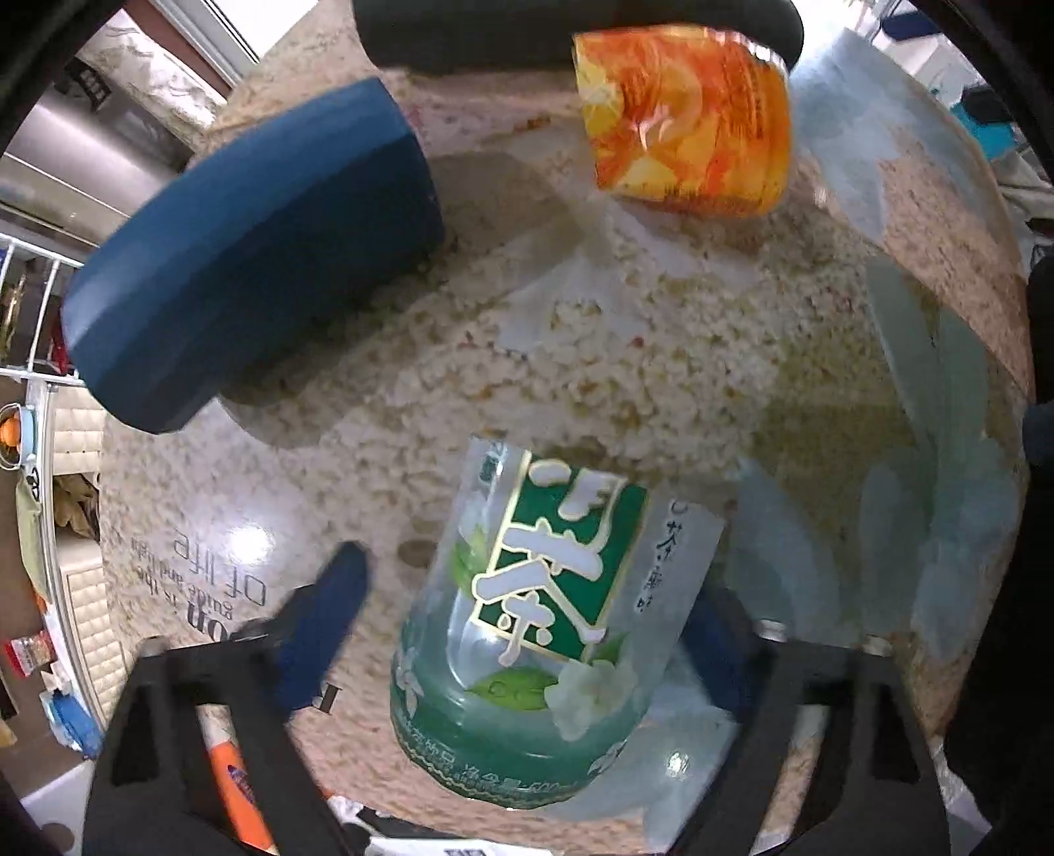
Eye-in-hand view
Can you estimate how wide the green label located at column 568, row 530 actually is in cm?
In reality, the green label located at column 568, row 530 is 2.1 centimeters wide.

